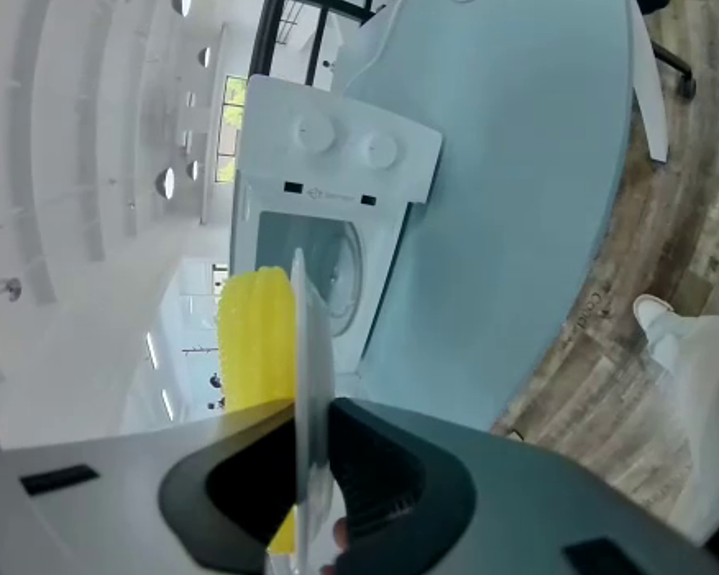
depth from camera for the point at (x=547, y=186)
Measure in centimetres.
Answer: 19.1 centimetres
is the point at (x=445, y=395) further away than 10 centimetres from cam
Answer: yes
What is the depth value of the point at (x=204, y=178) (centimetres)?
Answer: 497.5 centimetres
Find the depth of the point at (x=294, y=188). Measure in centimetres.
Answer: 27.0 centimetres
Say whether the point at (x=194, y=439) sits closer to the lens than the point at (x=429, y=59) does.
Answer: yes
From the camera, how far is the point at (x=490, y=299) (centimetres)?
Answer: 25.0 centimetres
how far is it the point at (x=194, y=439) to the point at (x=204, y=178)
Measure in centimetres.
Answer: 671.7 centimetres
